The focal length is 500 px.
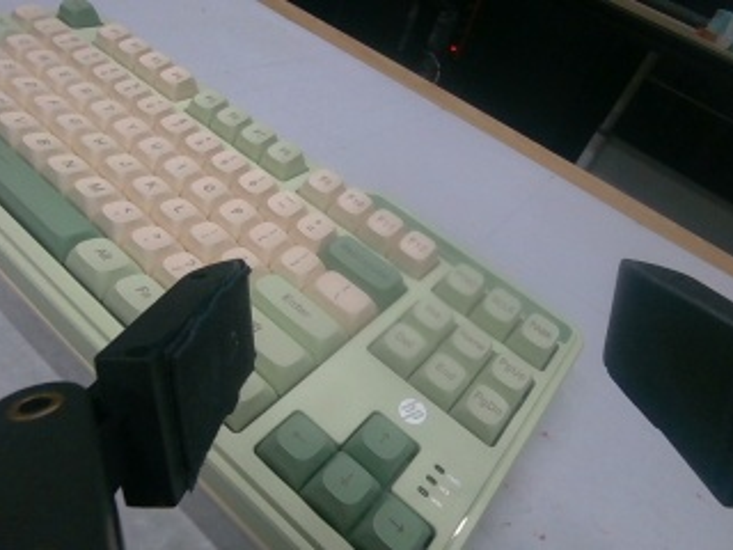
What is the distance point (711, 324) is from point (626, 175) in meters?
1.633

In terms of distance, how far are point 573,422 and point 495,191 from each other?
0.634 feet

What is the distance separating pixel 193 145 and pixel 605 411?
239mm

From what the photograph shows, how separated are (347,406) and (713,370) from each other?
12.0cm

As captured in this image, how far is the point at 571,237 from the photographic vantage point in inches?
13.82

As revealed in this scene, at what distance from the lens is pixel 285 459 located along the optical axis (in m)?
0.150

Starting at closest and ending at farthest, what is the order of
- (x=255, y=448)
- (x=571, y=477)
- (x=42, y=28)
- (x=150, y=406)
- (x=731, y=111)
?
1. (x=150, y=406)
2. (x=255, y=448)
3. (x=571, y=477)
4. (x=42, y=28)
5. (x=731, y=111)

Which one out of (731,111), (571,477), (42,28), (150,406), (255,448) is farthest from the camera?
(731,111)

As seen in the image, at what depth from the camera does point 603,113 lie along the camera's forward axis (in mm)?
1472

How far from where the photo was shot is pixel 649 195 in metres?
1.472

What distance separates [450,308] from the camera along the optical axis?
215 millimetres

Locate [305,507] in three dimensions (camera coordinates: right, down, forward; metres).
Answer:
(-0.017, 0.067, 0.145)

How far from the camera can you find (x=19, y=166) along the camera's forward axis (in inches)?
8.21

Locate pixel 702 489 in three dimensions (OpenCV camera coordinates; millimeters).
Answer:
(153, 98, 218)

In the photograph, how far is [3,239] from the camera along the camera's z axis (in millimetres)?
191

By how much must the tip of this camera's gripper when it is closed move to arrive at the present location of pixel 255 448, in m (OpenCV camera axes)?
(-0.049, 0.048, 0.045)

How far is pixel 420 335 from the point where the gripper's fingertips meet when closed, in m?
0.089

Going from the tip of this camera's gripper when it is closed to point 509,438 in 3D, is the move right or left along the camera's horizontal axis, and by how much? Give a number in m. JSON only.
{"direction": "right", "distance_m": 0.038}

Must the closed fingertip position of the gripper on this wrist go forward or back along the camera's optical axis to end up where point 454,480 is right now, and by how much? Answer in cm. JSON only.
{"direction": "forward", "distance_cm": 5.0}

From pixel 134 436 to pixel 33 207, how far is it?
165 mm

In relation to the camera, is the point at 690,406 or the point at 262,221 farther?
the point at 262,221

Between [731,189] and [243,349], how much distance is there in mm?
1653

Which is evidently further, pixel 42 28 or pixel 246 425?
pixel 42 28

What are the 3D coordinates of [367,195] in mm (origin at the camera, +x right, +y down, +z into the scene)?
(1, -41, 259)

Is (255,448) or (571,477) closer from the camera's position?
(255,448)

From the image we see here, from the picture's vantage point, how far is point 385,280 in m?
0.208

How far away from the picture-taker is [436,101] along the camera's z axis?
51.2cm
